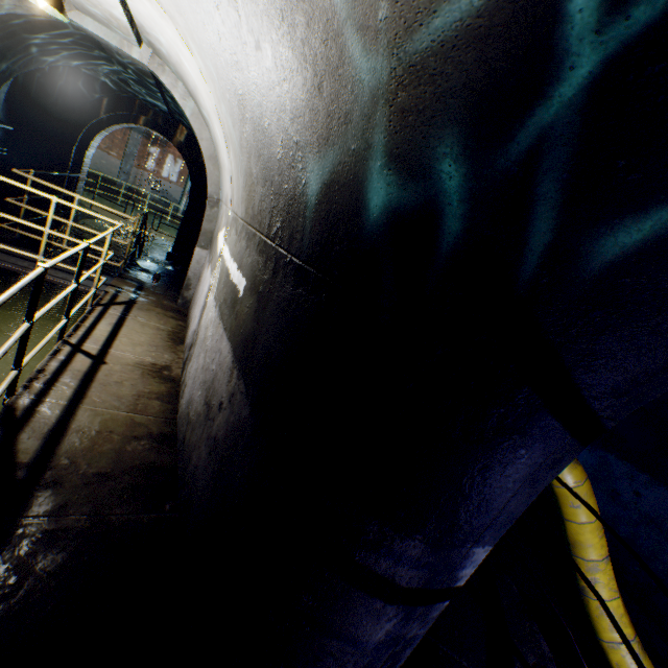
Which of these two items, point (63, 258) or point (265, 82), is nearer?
point (265, 82)

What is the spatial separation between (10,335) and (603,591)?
29.0 ft

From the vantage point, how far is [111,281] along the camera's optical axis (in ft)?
21.0

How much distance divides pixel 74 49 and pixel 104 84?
347 cm

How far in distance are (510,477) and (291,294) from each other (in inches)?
56.1

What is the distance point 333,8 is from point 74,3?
5.84m

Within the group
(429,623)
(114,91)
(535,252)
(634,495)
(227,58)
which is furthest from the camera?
(114,91)

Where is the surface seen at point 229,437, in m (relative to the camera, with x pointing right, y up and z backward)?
(-0.70, -0.69, -2.23)

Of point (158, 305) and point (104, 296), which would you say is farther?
point (158, 305)

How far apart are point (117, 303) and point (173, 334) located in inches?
45.1

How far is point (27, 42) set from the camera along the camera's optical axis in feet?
19.7

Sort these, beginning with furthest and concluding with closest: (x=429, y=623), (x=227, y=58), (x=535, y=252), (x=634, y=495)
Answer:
(x=634, y=495) → (x=227, y=58) → (x=429, y=623) → (x=535, y=252)

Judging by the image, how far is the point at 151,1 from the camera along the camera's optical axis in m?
3.32

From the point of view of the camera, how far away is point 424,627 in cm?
205

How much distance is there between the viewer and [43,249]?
5195 millimetres

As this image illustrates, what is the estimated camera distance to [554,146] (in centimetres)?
95

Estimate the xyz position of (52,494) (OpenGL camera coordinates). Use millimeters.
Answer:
(-1989, -1133, -2361)

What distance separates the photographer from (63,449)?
2715 millimetres

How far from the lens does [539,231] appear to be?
1086mm

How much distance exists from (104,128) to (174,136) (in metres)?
2.04

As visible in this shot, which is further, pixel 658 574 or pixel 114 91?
pixel 114 91

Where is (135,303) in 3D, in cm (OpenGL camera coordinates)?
(-354, 55, -595)

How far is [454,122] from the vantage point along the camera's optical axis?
1056 mm
